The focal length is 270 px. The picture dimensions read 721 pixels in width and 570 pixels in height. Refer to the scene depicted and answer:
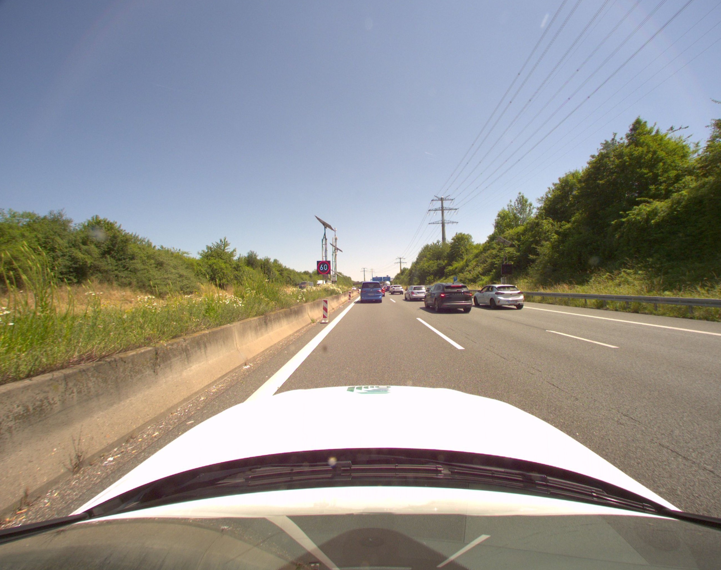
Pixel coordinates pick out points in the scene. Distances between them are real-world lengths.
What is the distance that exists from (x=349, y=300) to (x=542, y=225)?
2327 cm

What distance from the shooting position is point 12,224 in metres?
22.4

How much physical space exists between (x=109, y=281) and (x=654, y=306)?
4404 centimetres

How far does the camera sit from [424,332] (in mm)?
8501

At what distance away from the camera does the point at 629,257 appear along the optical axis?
19071 mm

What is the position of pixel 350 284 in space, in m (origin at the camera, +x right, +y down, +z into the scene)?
(-1.35, -0.09, 38.90)

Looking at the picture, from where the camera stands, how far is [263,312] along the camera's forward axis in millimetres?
7045

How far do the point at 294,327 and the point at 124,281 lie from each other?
105 feet

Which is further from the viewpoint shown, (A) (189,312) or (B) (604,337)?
(B) (604,337)

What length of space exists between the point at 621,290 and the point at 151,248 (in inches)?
1863

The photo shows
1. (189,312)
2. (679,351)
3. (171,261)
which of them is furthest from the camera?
(171,261)

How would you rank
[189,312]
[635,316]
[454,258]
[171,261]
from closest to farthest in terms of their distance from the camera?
[189,312] → [635,316] → [171,261] → [454,258]

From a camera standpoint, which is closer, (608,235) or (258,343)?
(258,343)

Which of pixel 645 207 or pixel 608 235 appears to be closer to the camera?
pixel 645 207

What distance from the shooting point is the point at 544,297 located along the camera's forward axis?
2034 centimetres

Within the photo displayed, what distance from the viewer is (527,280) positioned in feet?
94.0

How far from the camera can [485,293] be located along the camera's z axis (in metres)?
16.8

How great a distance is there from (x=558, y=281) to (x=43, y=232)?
45.9m

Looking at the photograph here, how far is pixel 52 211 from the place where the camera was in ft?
86.3

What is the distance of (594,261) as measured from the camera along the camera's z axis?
69.0 feet

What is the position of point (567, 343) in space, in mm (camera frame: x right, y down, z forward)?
(5077, 1405, 6537)

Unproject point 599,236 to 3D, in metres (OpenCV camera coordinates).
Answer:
(19.68, -3.92, 21.87)

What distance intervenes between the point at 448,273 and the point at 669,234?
45.9 meters
